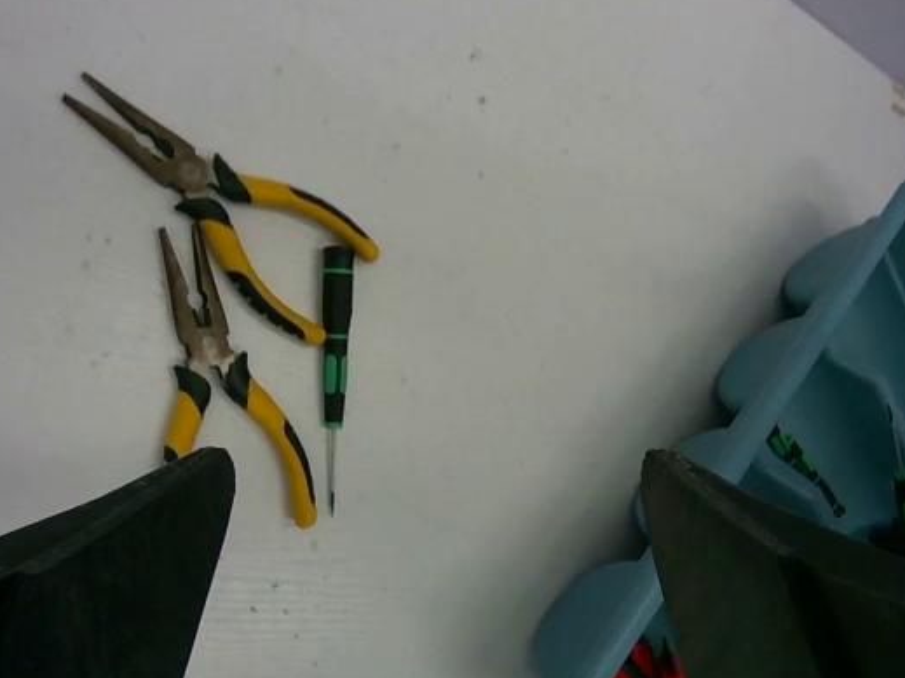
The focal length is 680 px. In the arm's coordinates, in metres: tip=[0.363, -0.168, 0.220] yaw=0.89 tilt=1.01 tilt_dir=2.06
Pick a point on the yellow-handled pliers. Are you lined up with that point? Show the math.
Yellow-handled pliers: at (196, 176)
Spot straight below the gripper: (213, 423)
Error right in the image ~ -0.010 m
Error up in the image ~ 0.119 m
Image right, in the arm's axes = (cos(yaw), sin(yaw)) = (cos(0.89), sin(0.89)) = (0.629, 0.777)
Image up, in the arm's axes = (-sin(yaw), cos(yaw)) = (-0.777, 0.629)
Move = error right * image right + error up * image up = -0.010 * (0.629, 0.777) + 0.119 * (-0.777, 0.629) = (-0.099, 0.067) m
New position = tip + move = (0.363, -0.168) + (-0.099, 0.067) = (0.264, -0.101) m
Distance to move = sqrt((-0.099)**2 + 0.067**2) = 0.120 m
Lined up (within 0.02 m)? 0.120 >= 0.02, so no
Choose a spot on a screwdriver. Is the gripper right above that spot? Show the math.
Screwdriver: at (339, 257)
Spot straight below the gripper: (213, 423)
Error right in the image ~ 0.061 m
Error up in the image ~ 0.087 m
Image right, in the arm's axes = (cos(yaw), sin(yaw)) = (cos(0.89), sin(0.89)) = (0.629, 0.777)
Image up, in the arm's axes = (-sin(yaw), cos(yaw)) = (-0.777, 0.629)
Move = error right * image right + error up * image up = 0.061 * (0.629, 0.777) + 0.087 * (-0.777, 0.629) = (-0.029, 0.102) m
New position = tip + move = (0.363, -0.168) + (-0.029, 0.102) = (0.334, -0.066) m
Distance to move = sqrt((-0.029)**2 + 0.102**2) = 0.106 m
Lined up (within 0.02 m)? 0.106 >= 0.02, so no
